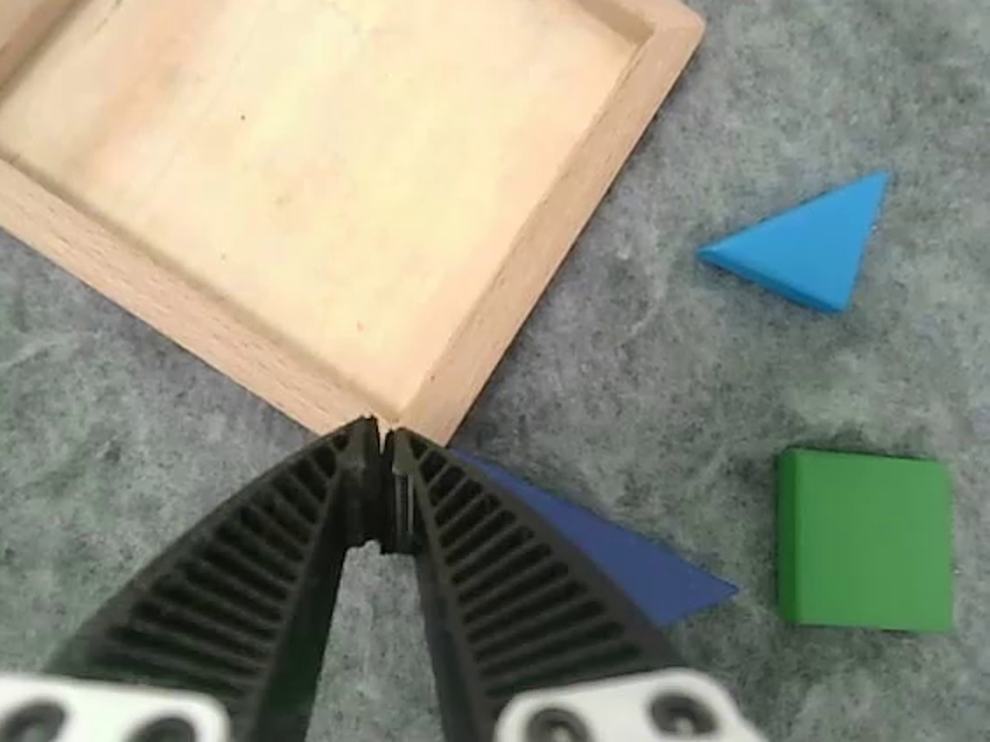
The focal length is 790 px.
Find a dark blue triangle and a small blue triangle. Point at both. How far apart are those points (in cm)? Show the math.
Dark blue triangle: pixel (623, 558), depth ≈ 15.6 cm
Small blue triangle: pixel (806, 243), depth ≈ 16.9 cm
Gap across the image ≈ 7.6 cm
Depth gap = 16.9 − 15.6 = 1.3 cm
Distance = √(gap across the image² + depth gap²) = √(7.6² + 1.3²) = 7.7 cm
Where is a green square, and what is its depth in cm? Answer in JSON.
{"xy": [864, 535], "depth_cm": 16.3}
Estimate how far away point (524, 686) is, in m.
0.076
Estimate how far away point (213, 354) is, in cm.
15.1
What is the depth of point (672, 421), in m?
0.168
